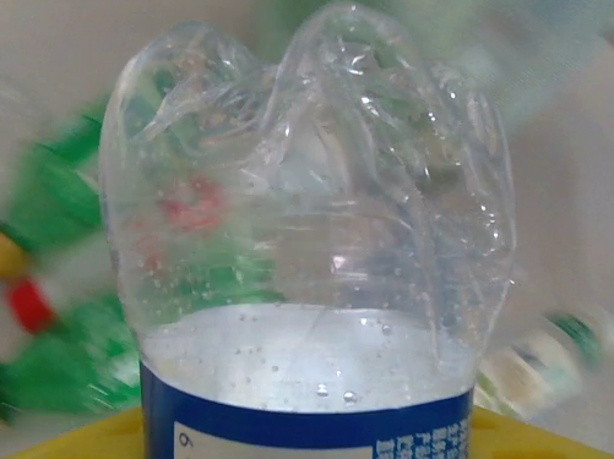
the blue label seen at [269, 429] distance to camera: 0.053 m
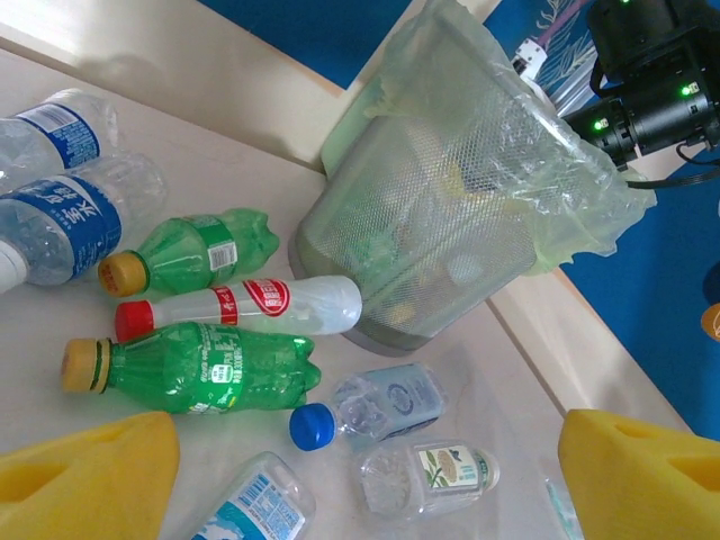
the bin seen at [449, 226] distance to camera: 0.386 m
